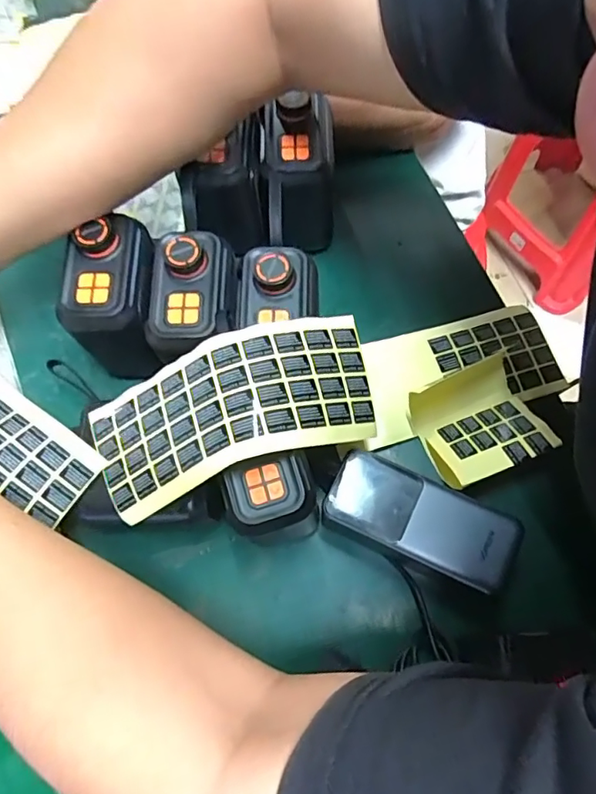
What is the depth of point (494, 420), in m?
0.39
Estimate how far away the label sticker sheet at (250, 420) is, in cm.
32.4
